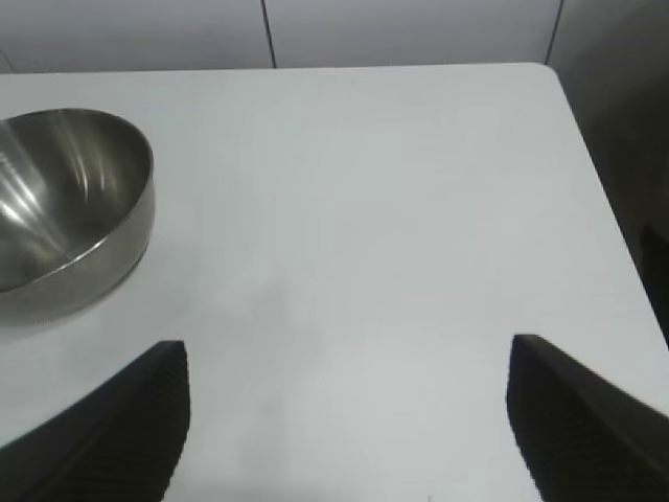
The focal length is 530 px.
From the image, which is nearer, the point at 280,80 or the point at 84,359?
the point at 84,359

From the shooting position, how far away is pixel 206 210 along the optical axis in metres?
0.508

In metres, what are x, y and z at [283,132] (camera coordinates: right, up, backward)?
(-0.060, 0.118, -0.591)

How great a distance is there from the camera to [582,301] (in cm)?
42.9

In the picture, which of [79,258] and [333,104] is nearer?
[79,258]

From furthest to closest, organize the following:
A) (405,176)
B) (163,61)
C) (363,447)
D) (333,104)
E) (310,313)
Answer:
(163,61)
(333,104)
(405,176)
(310,313)
(363,447)

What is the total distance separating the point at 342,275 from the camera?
0.451m

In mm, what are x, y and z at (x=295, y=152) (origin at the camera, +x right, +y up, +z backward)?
(-45, 93, -568)

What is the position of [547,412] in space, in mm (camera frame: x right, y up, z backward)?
(40, -33, -103)

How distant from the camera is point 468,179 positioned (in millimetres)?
532

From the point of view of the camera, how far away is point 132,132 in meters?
0.453

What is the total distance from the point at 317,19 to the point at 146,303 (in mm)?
448

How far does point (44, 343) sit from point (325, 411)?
0.720 ft

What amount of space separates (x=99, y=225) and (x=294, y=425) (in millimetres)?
265

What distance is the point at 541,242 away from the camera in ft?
1.549

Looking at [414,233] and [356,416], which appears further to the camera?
[414,233]

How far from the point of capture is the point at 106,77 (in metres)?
0.676

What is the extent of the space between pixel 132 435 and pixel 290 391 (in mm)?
294

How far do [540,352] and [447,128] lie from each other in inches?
20.17

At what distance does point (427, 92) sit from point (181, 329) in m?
0.404

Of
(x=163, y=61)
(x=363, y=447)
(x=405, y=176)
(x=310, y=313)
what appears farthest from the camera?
(x=163, y=61)

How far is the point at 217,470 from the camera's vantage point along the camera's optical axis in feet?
1.120

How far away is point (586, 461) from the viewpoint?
0.089m
